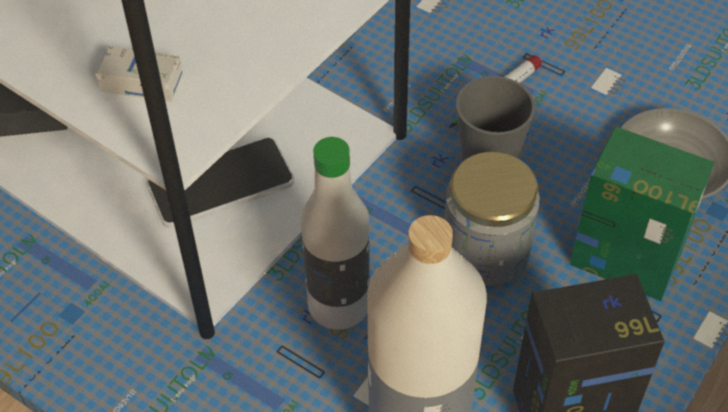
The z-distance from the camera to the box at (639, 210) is 41.5 inches.
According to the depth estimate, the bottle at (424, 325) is 33.0 inches from the camera.
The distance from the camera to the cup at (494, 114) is 48.2 inches.
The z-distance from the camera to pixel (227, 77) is 40.2 inches.
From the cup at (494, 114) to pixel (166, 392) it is 17.2 inches.
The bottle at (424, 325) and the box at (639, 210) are 12.2 inches apart.
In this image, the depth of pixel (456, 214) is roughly 42.9 inches.
